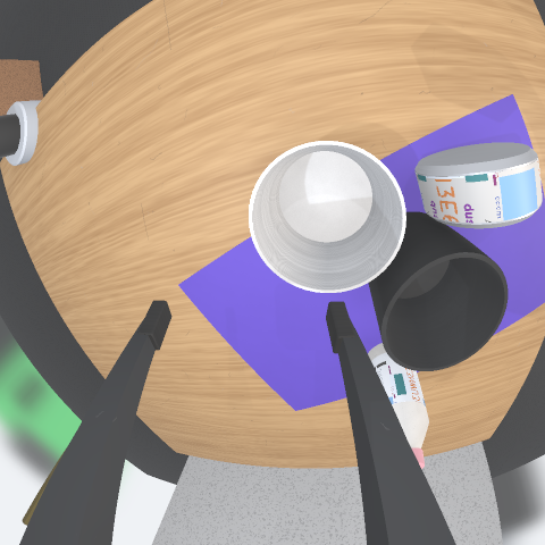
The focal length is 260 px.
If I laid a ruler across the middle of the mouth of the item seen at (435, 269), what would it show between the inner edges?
0.078 metres
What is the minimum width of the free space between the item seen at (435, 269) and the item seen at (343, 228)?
0.007 metres
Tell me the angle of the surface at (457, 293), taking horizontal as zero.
89°
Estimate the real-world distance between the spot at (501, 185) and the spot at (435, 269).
0.117 metres
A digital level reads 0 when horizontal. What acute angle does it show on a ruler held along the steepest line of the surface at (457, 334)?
90°
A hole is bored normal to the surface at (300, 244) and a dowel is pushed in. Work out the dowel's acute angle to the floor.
4°
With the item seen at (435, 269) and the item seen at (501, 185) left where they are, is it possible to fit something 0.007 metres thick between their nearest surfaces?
no
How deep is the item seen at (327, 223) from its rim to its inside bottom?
0.066 metres
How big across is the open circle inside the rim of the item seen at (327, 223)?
0.075 metres
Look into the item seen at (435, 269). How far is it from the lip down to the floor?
0.083 metres
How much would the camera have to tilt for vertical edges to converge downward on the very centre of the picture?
29°
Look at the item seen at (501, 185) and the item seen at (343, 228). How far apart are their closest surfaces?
0.022 metres
